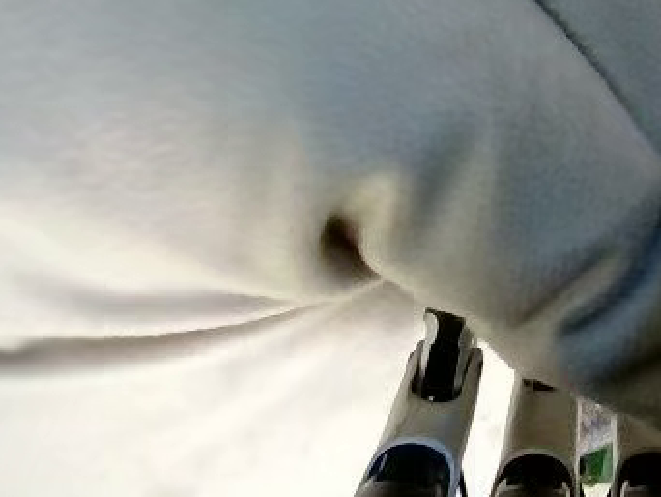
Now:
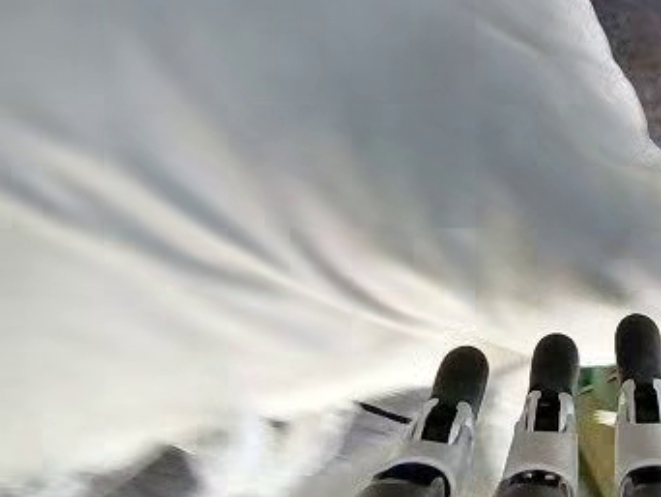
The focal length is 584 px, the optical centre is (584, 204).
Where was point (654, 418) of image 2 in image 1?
on the gripper
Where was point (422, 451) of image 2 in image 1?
on the gripper
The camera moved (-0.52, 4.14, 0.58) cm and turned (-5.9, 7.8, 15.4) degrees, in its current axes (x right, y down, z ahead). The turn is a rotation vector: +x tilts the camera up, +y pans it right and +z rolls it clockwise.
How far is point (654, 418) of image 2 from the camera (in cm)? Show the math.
Match in image 1: it moves with the camera, so can't triangulate
Depth ≈ 11.6 cm
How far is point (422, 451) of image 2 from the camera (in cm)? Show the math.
Match in image 1: it moves with the camera, so can't triangulate
Depth ≈ 10.3 cm
